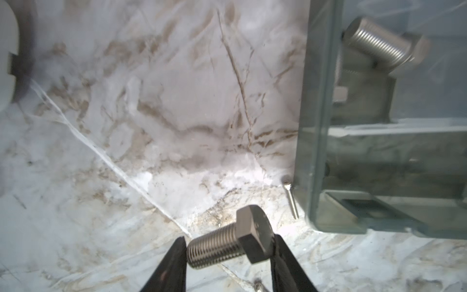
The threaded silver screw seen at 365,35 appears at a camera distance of 11.0 cm.
